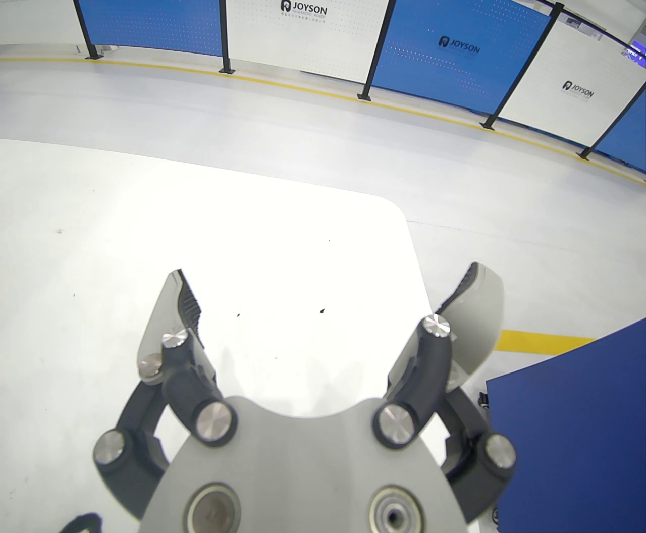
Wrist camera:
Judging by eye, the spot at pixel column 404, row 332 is 0.28 m from the camera.
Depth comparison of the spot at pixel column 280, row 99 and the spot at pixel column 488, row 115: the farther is the spot at pixel column 488, row 115.
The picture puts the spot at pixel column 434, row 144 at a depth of 2.04 m.
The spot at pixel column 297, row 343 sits 0.25 m from the camera.
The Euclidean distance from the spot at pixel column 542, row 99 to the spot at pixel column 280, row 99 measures 2.72 m.
